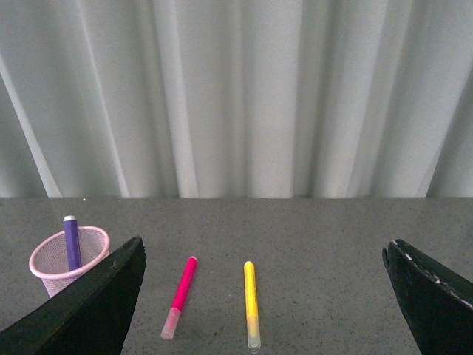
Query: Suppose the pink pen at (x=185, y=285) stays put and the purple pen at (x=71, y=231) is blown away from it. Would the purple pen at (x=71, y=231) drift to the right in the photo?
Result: no
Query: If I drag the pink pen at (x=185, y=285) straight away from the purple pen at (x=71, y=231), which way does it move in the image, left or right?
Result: right
